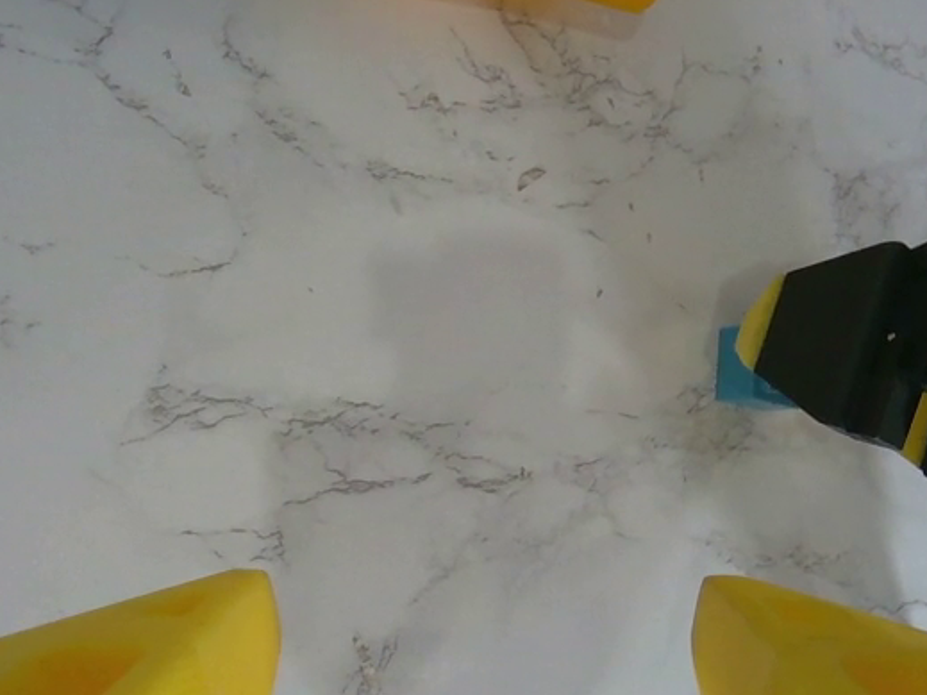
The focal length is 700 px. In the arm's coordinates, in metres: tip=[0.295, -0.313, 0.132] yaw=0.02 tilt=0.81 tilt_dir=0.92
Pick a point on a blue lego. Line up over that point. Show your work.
Blue lego: at (738, 386)
Where the gripper would land: (257, 527)
Error right in the image ≈ 0.191 m
Error up in the image ≈ 0.050 m
Image right, in the arm's axes = (cos(yaw), sin(yaw)) = (cos(0.02), sin(0.02)) = (1.000, 0.020)
Image up, in the arm's axes = (-sin(yaw), cos(yaw)) = (-0.020, 1.000)
Move = error right × image right + error up × image up = 0.191 × (1.000, 0.020) + 0.050 × (-0.020, 1.000) = (0.190, 0.054) m
Target = tip + move = (0.295, -0.313) + (0.190, 0.054) = (0.485, -0.259) m
Length of the move = √(0.190² + 0.054²) = 0.198 m
Lined up already (within 0.02 m)? 0.198 ≥ 0.02, so no
